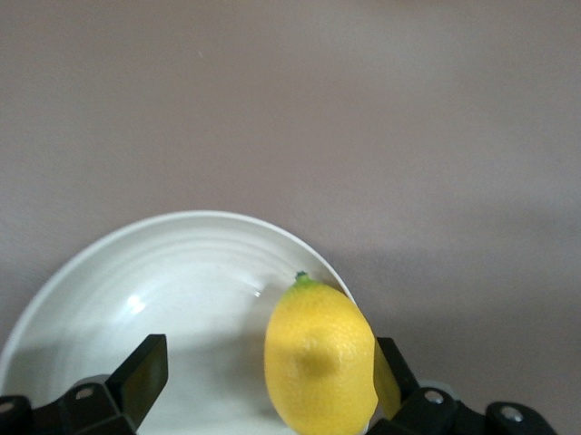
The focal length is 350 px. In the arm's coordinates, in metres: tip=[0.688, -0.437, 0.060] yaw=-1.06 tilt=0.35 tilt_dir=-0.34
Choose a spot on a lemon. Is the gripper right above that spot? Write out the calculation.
Lemon: at (320, 363)
Where the gripper would land: (262, 344)
Error right in the picture ~ 0.023 m
Error up in the picture ~ -0.006 m
Picture right, in the arm's axes = (cos(yaw), sin(yaw)) = (cos(-1.06), sin(-1.06)) = (0.489, -0.872)
Picture up, in the arm's axes = (-sin(yaw), cos(yaw)) = (0.872, 0.489)
Move = error right * picture right + error up * picture up = 0.023 * (0.489, -0.872) + (-0.006) * (0.872, 0.489) = (0.006, -0.023) m
New position = tip + move = (0.688, -0.437) + (0.006, -0.023) = (0.694, -0.460) m
Length of the move = sqrt(0.006**2 + (-0.023)**2) = 0.024 m
Lined up (within 0.02 m)? 0.024 >= 0.02, so no
